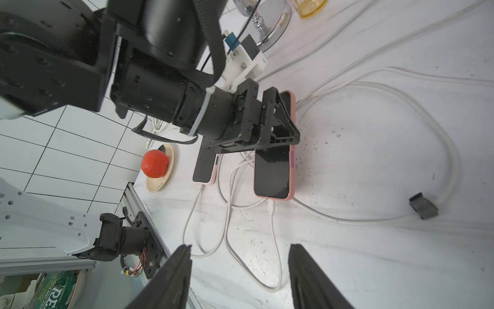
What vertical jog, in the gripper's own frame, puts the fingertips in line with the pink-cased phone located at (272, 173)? The gripper should go 4.1 cm down.
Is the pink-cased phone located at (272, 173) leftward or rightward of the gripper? Right for the pink-cased phone located at (272, 173).
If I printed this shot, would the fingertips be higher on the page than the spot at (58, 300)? Yes.
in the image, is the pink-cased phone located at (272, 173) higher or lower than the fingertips The pink-cased phone located at (272, 173) is higher in the image.
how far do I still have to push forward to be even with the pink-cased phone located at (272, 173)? 14.1 cm more.
